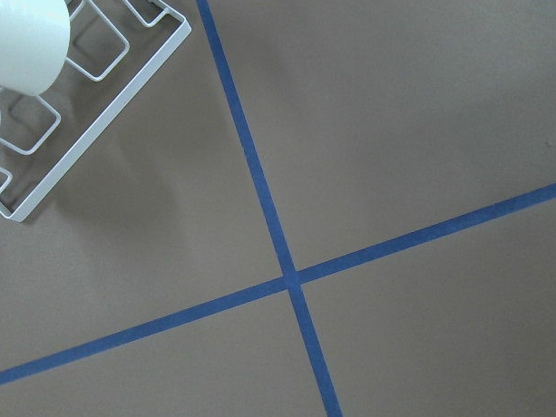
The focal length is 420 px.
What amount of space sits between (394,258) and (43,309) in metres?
0.277

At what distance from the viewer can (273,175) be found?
33.1 cm

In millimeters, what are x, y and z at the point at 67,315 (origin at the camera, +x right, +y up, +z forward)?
(-166, -85, 334)

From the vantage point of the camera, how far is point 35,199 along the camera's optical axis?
0.357 meters

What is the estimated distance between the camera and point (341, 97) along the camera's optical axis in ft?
1.104

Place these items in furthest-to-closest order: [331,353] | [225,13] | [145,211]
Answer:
[225,13], [145,211], [331,353]

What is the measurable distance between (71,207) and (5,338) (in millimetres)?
116

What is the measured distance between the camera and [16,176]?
368 mm

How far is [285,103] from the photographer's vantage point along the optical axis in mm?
343

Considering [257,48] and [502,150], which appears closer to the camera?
[502,150]

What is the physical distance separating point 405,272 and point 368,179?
0.074 metres

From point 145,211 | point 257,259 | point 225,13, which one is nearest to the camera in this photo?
point 257,259

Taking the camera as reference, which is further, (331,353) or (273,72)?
(273,72)

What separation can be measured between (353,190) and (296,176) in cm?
4.5

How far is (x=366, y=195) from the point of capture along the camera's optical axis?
12.41 inches

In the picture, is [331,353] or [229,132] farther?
[229,132]

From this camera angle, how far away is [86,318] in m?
0.330

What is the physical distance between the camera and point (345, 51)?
0.345 metres

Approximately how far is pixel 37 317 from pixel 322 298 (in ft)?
0.747

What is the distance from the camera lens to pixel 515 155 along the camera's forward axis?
304 millimetres

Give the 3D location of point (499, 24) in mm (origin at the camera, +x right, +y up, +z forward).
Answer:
(174, 145, 329)

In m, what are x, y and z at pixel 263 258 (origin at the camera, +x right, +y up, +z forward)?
(-0.011, -0.038, 0.317)

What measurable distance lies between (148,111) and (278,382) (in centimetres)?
24.3
